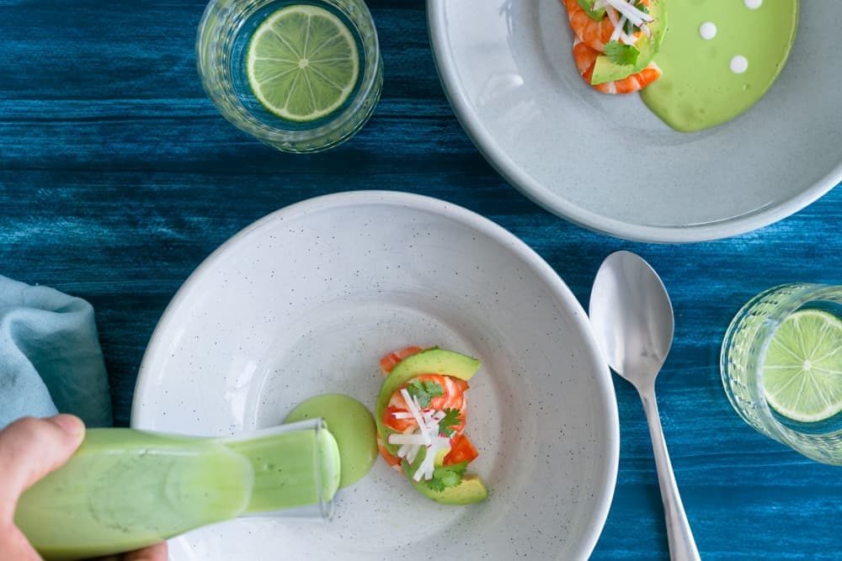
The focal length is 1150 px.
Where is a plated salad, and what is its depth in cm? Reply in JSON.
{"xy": [428, 422], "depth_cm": 51.1}
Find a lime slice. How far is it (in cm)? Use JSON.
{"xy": [302, 63], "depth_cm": 54.2}
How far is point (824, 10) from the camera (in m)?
0.536
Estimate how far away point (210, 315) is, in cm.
51.0
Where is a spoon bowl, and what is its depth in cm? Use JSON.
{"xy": [631, 317], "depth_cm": 53.7}
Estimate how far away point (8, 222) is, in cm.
54.1
